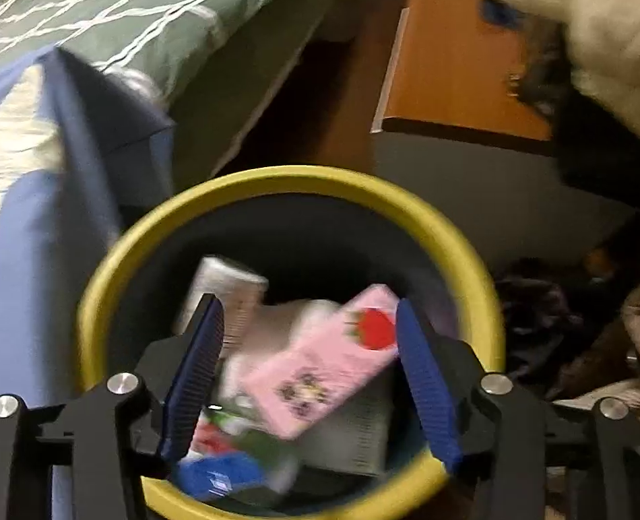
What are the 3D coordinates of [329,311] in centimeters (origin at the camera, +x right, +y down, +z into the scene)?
(0.7, 3.9, 31.0)

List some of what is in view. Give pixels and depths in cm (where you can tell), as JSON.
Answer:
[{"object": "bin", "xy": [285, 186], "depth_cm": 27.5}, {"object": "strawberry", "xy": [326, 362], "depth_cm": 26.0}, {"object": "white carton", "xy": [225, 294]}]

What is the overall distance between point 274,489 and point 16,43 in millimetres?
1369

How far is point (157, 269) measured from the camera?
0.853ft

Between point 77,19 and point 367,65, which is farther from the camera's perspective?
point 367,65

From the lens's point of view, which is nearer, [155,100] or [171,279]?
[171,279]

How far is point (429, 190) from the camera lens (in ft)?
1.867

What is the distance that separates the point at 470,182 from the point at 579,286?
23.0 centimetres

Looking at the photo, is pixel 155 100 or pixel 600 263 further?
pixel 155 100

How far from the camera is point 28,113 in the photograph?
0.260 meters

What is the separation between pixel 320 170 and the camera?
0.888 ft

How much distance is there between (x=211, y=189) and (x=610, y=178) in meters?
0.320

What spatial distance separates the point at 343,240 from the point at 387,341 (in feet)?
0.251

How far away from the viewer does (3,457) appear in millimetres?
51

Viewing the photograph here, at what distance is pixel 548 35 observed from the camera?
0.415m

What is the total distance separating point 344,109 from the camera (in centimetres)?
156.9

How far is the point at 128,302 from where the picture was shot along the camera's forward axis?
0.240m

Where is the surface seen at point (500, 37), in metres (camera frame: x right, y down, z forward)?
(0.345, -0.405, 0.643)
